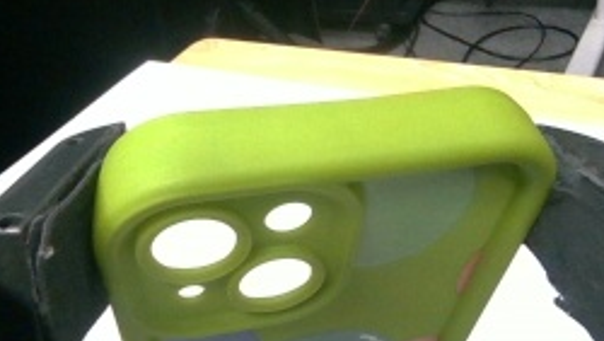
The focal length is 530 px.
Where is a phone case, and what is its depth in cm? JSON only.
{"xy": [312, 226], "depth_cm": 8.2}
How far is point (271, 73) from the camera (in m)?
0.582
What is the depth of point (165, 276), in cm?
8.2
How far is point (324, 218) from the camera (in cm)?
8.0
